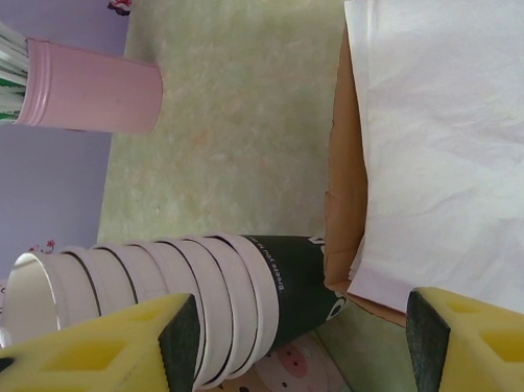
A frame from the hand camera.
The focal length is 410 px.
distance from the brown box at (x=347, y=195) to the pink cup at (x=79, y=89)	36.4 cm
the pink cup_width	9.6 cm
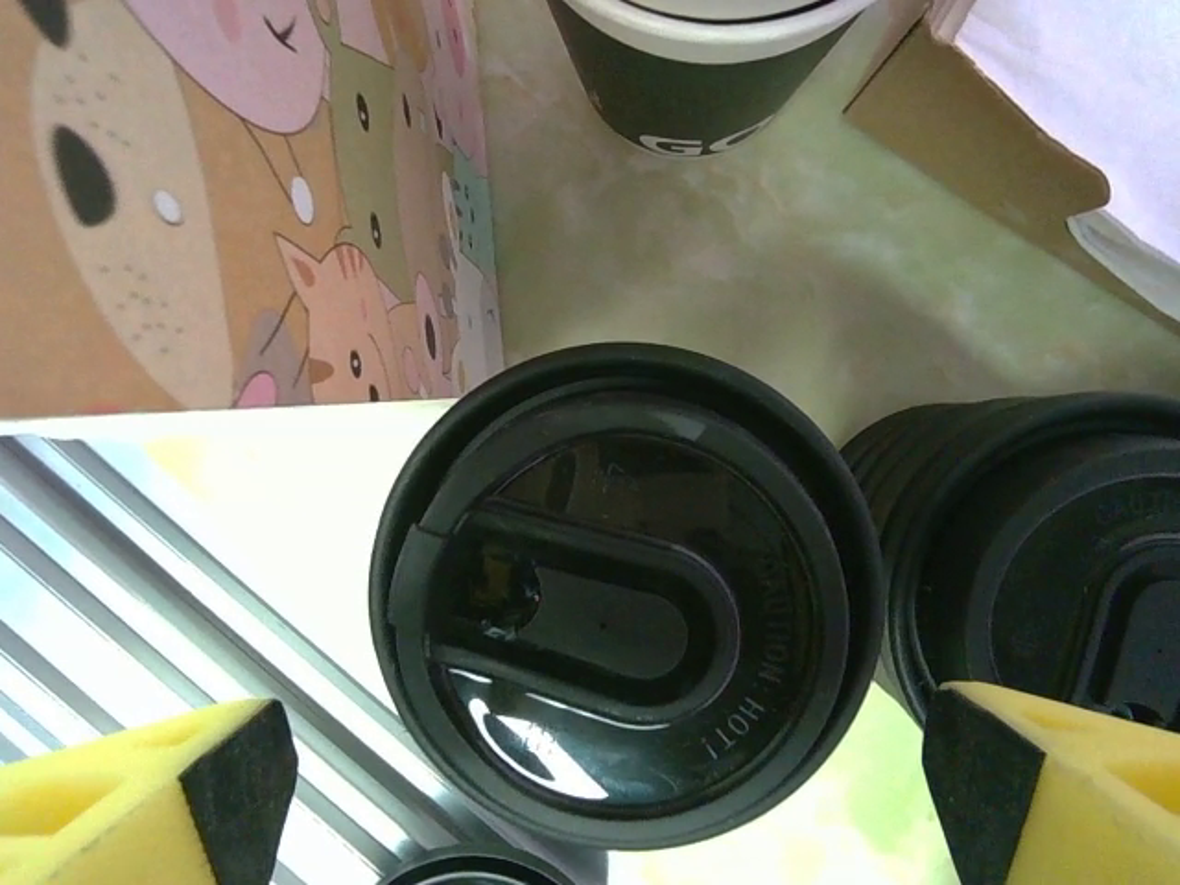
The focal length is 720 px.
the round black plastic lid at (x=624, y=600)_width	8.0 cm
